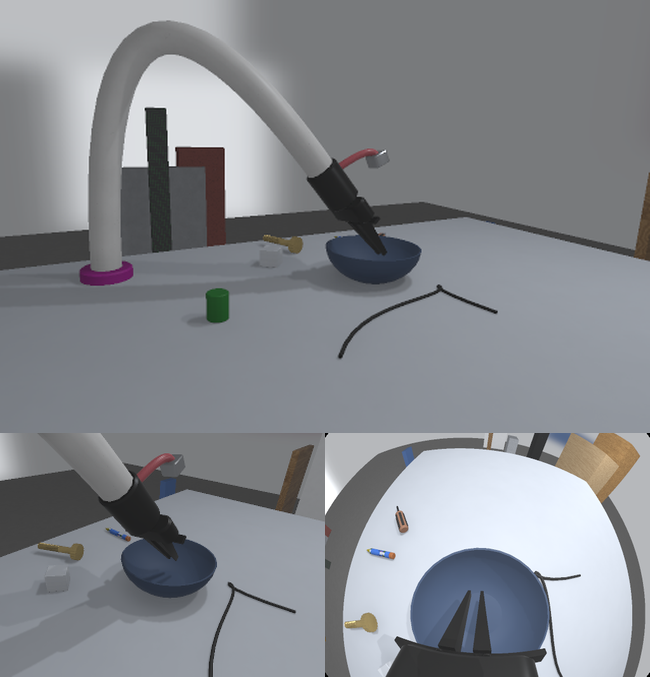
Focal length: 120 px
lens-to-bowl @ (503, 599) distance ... 20 cm
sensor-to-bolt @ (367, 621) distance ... 12 cm
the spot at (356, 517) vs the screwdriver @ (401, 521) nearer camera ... The screwdriver @ (401, 521)
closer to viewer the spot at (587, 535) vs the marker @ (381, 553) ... The marker @ (381, 553)
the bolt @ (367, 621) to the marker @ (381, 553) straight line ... 14 cm
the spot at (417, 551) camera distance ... 22 cm
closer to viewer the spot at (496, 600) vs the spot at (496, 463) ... The spot at (496, 600)
